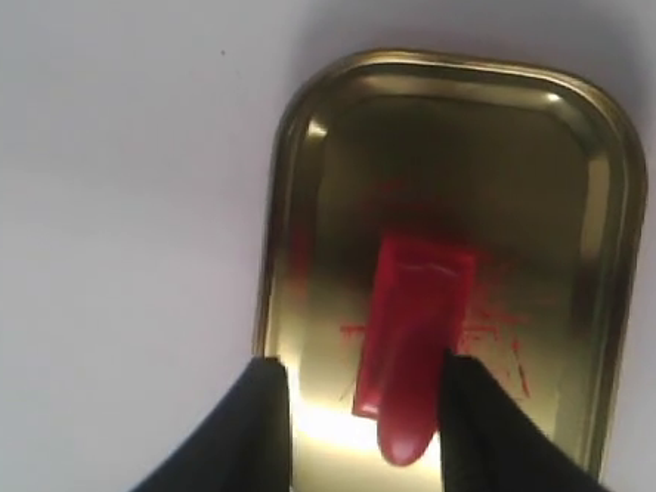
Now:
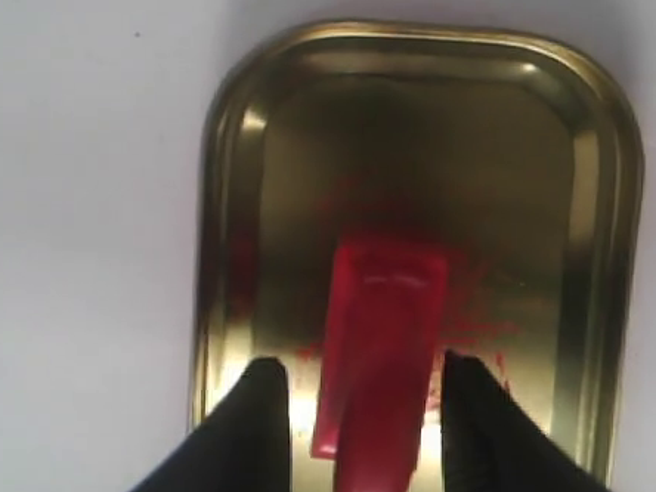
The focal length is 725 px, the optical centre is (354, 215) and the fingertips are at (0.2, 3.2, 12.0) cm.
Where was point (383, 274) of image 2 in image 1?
[421, 260]
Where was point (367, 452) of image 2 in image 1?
[400, 410]
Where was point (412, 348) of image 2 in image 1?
[442, 323]
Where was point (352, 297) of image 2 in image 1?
[395, 277]
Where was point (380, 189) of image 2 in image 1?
[420, 194]
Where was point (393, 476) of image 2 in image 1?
[421, 423]
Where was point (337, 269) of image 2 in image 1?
[381, 258]
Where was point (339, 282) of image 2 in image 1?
[382, 269]
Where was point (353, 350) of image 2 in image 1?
[393, 327]
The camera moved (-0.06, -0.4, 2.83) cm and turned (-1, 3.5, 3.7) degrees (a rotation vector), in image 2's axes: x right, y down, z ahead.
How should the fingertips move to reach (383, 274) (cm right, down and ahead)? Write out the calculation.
In image 1: (421, 260)
Lens distortion: small
With the camera's turn undone = (421, 260) rotated by (1, -3.5, -3.7) degrees = (379, 244)
Shift in y = 244 − 274 = -30 px
Pixels from centre = 244 − 215 = 29 px
Depth = (focal length × move down − pixels from centre × move ahead) / shift = (725 × (-0.4) − 29 × 2.83) / (-30) = (-290 − 82.07) / (-30) = -372.07 / (-30) = 12.4 cm
Right of the camera = (x − centre x) × depth / focal length = (383 − 354) × 12.4 / 725 = 0.5 cm
Down from the camera = (y − centre y) × depth / focal length = (274 − 215) × 12.4 / 725 = 1.0 cm
From the fingertips = (right, down, depth) − fingertips = (0.5, 1.0, 12.4) − (0.2, 3.2, 12.0) = (0.3, -2.2, 0.4) cm
If I closed now, would that point be between the fingertips? no
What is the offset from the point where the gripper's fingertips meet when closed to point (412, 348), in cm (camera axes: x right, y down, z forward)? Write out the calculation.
In image 1: (442, 323)
Lens distortion: small
With the camera's turn undone = (442, 323) rotated by (1, -3.5, -3.7) degrees = (404, 305)
Shift in y = 305 − 348 = -43 px
Pixels from centre = 305 − 215 = 90 px
Depth = (focal length × move down − pixels from centre × move ahead) / shift = (725 × (-0.4) − 90 × 2.83) / (-43) = (-290 − 254.7) / (-43) = -544.7 / (-43) = 12.7 cm
Right of the camera = (x − centre x) × depth / focal length = (412 − 354) × 12.7 / 725 = 1.0 cm
Down from the camera = (y − centre y) × depth / focal length = (348 − 215) × 12.7 / 725 = 2.3 cm
From the fingertips = (right, down, depth) − fingertips = (1.0, 2.3, 12.7) − (0.2, 3.2, 12.0) = (0.8, -0.9, 0.7) cm
If I closed now, would that point be between the fingertips? maybe
